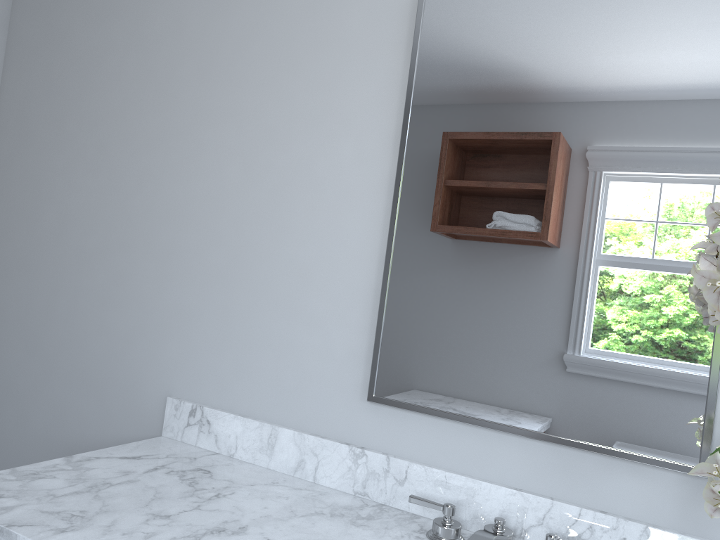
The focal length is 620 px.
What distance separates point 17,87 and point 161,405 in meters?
1.28

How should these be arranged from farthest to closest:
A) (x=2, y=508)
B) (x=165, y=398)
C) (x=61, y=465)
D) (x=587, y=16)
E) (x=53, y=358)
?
(x=53, y=358) → (x=165, y=398) → (x=61, y=465) → (x=587, y=16) → (x=2, y=508)

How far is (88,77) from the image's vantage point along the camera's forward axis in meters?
2.02

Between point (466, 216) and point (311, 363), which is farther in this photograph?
point (311, 363)

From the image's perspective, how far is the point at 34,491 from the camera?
1236 millimetres

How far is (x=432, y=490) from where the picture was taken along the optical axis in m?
1.36

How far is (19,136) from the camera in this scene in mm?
2159

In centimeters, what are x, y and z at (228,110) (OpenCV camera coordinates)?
(-37, -44, 174)

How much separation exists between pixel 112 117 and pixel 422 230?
1.13 meters

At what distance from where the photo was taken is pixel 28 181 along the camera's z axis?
2118 mm

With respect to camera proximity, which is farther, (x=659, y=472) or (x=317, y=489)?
(x=317, y=489)

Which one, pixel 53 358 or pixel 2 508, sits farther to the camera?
pixel 53 358

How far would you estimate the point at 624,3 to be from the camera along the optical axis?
1.25 meters

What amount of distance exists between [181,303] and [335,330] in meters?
0.51

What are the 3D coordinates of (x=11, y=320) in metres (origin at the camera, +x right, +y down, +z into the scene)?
(-1.17, 0.17, 2.10)

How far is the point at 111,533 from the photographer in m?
1.09

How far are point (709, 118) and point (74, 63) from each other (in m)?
1.87

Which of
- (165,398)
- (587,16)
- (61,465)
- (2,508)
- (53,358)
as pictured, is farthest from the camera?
(53,358)

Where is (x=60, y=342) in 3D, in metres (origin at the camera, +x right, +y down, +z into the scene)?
(-0.95, 0.23, 1.98)

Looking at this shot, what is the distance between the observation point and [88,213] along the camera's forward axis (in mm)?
1967

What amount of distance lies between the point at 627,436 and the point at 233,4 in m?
1.49

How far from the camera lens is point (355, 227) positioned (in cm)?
153

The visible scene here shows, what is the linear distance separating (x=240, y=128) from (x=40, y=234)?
33.7 inches
